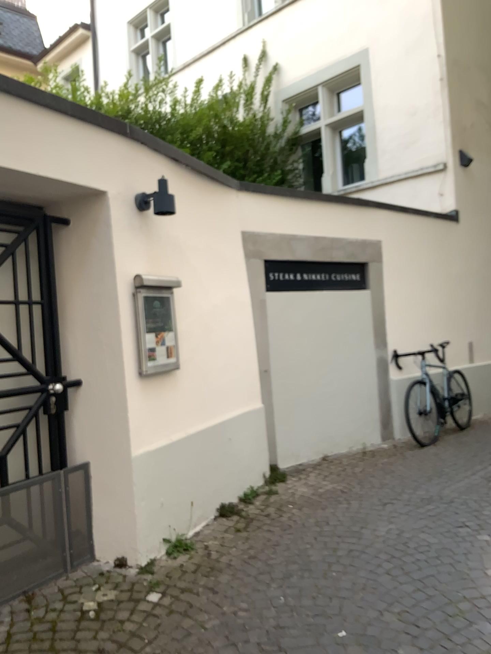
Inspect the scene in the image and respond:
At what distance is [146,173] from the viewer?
134 inches

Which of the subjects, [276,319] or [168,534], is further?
[276,319]

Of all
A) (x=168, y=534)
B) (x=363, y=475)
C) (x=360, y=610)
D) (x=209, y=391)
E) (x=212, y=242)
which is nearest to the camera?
(x=360, y=610)

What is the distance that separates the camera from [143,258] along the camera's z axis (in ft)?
10.8

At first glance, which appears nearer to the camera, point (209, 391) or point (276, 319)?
point (209, 391)

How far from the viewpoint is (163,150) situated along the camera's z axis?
3.70 m

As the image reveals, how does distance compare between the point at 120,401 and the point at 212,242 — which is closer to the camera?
the point at 120,401

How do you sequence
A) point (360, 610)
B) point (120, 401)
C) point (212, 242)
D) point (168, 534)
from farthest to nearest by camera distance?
point (212, 242), point (168, 534), point (120, 401), point (360, 610)

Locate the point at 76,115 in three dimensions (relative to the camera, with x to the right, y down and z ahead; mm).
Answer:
(-904, -1120, 2934)

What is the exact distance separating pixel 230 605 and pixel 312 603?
1.30ft

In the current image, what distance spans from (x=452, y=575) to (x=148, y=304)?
222 cm

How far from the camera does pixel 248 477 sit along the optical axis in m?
4.36

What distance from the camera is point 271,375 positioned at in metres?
4.92

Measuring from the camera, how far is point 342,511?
378 cm

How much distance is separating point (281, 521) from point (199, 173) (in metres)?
2.55

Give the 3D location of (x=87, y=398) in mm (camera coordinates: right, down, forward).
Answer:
(-928, 428, 3205)

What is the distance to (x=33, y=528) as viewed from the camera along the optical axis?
293 centimetres

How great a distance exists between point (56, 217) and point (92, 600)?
2089 millimetres

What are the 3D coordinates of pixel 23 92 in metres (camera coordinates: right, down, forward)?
(-1.07, -1.12, 2.64)

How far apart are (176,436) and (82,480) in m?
0.62

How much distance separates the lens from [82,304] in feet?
10.5

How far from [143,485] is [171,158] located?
2.16 meters

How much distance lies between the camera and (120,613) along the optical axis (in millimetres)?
2611
